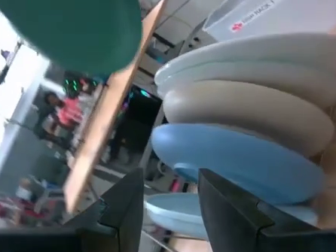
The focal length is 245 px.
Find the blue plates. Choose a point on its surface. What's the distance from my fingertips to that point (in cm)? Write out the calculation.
Where the fingertips would meet: at (171, 178), depth ~ 11.0 cm
Blue plates: at (245, 159), depth ~ 21.3 cm
Ahead = object depth - fingertip depth = 21.3 - 11.0 = 10.3 cm
Right of the fingertips ~ 7.4 cm
Down from the fingertips ~ 0.2 cm
Distance = sqrt(ahead**2 + right**2 + down**2) = sqrt(10.3**2 + 7.4**2 + 0.2**2) = 12.7 cm
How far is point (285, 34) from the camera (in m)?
0.208
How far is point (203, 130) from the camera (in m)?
0.223
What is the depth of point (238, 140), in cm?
21.0
